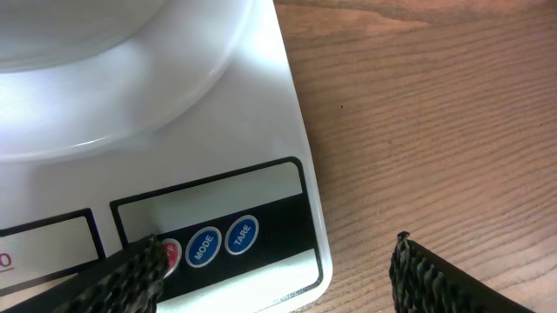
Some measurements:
Centering the tool tip on the red button at pixel [171, 252] calls for a sideways translation of 1.5 inches left.
From the current fingertip position, the white scale at pixel [287, 280] is reached by moving 0.1 inches right, 0.8 inches down and 0.3 inches forward.
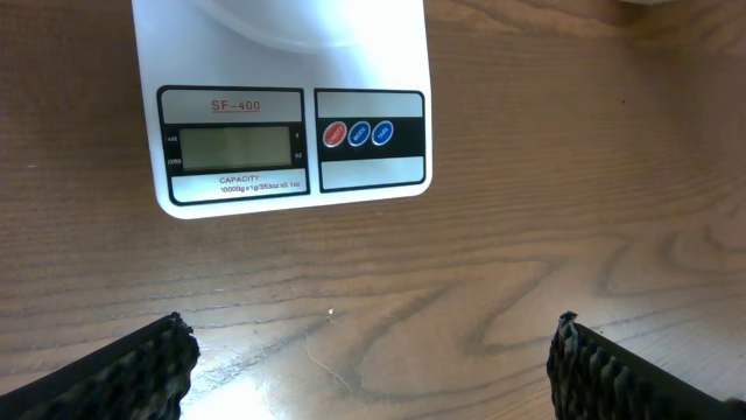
Centering the tool tip on the grey display at pixel [234, 147] calls for a sideways translation of 2.7 inches left.
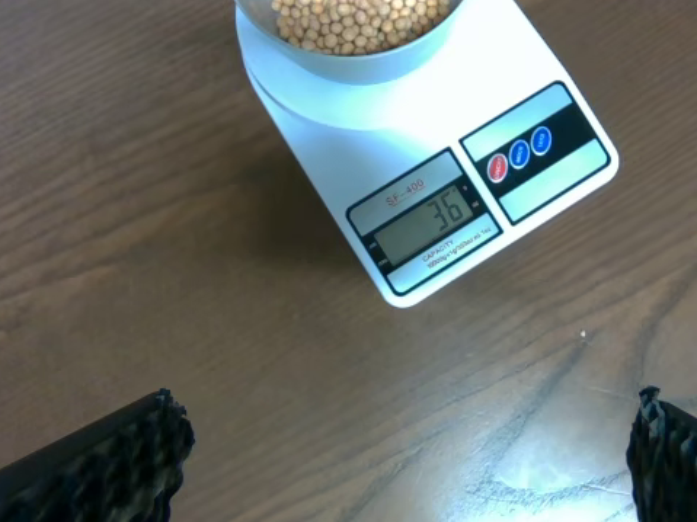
Centering the tool tip on the display at pixel [431, 217] calls for a sideways translation of 0.4 inches right.
